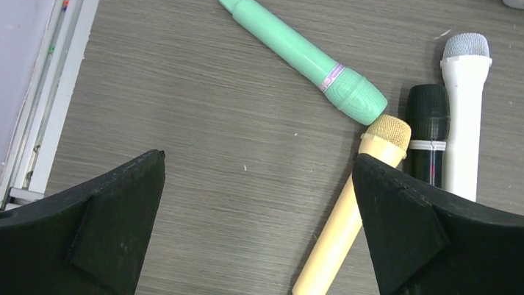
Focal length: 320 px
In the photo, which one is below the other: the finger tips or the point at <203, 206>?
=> The point at <203, 206>.
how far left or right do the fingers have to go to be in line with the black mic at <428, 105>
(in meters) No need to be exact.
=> Right 0.18 m.
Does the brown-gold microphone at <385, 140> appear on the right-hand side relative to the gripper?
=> Yes.
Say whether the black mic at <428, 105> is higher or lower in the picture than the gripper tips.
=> Higher.
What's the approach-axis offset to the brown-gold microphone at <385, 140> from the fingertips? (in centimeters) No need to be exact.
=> 11 cm.
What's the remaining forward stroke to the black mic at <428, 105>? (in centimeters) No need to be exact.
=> 15 cm.
